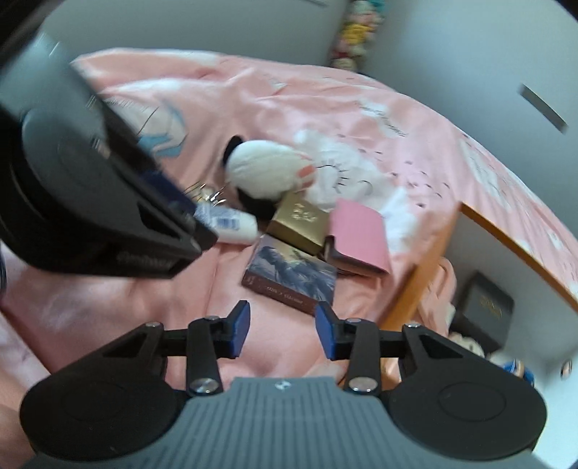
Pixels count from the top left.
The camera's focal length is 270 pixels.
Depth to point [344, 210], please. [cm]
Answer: The camera is 34.0cm from point [344, 210].
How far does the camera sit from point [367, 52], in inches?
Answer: Looks like 69.2in.
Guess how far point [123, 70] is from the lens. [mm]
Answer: About 307mm.
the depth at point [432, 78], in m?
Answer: 1.545m from the camera.
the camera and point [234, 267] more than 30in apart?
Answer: No.
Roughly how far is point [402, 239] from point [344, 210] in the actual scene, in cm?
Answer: Best guess: 8.5cm.
